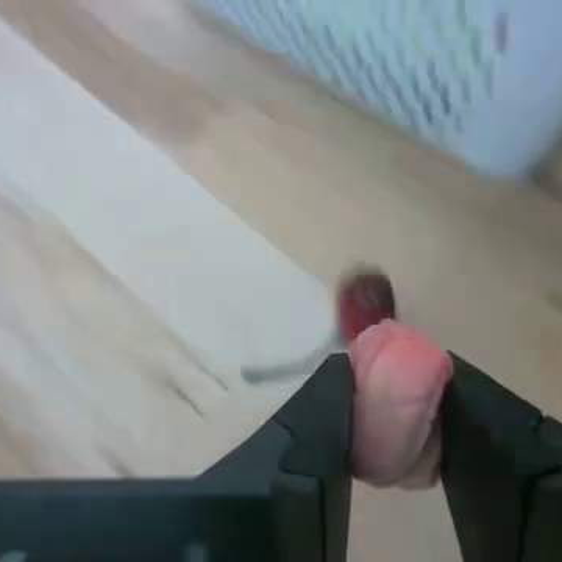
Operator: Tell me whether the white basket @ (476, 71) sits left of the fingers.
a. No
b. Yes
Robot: a
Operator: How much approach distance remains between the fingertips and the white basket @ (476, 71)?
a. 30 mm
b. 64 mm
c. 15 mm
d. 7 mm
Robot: b
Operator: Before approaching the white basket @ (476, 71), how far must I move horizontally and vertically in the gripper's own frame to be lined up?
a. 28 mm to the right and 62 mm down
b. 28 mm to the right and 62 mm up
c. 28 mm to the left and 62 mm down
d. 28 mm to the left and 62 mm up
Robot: b
